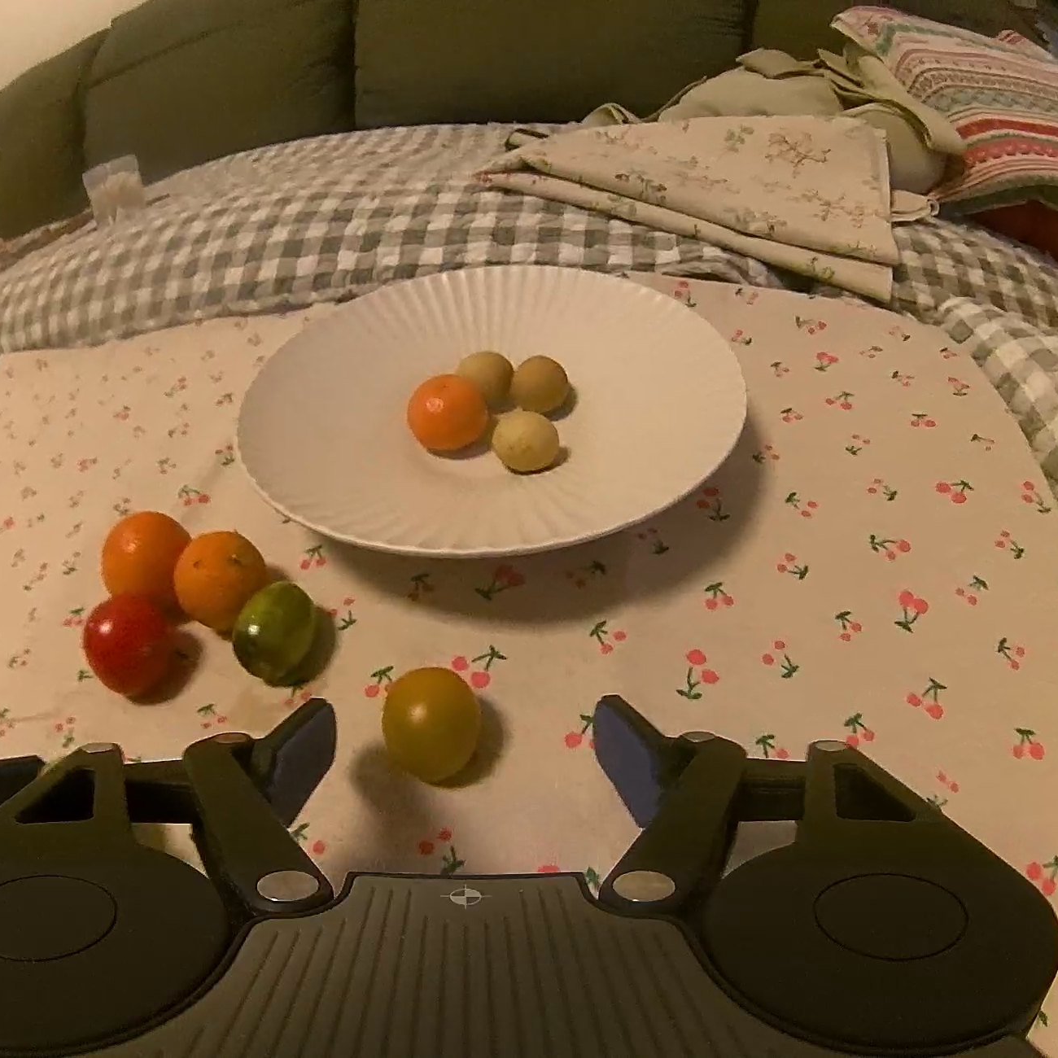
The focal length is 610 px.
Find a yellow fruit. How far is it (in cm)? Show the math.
Location: (430, 723)
Edges: (432, 666), (432, 784)
Size in the image = 784 − 666 = 118 px
Actual size ≈ 3.4 cm
Depth = focal length × actual size / size in the image = 610 × 3.4 / 118 = 17.6 cm
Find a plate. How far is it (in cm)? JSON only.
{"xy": [337, 432], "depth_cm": 26.0}
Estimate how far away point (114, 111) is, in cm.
75.6
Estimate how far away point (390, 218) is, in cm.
38.3
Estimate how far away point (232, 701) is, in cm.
19.7
